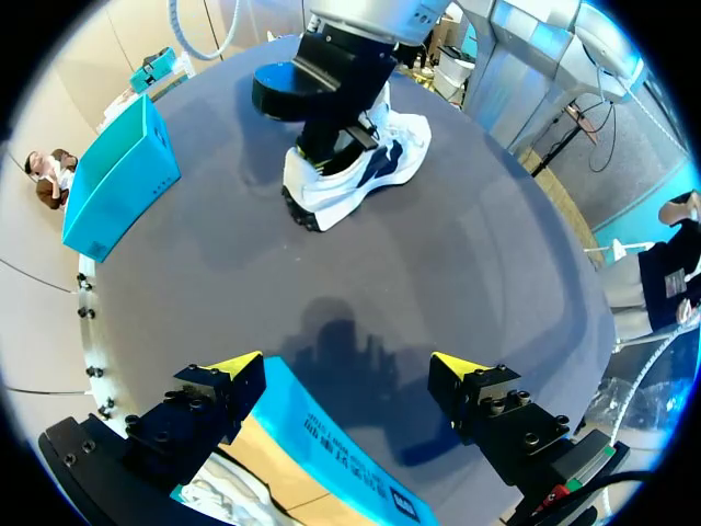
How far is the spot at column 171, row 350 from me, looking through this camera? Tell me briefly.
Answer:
Depth: 27.3 cm.
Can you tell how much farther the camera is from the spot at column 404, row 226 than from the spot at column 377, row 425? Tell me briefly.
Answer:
The spot at column 404, row 226 is farther by 8.2 cm.
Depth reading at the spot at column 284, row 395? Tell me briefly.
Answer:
21.0 cm from the camera.
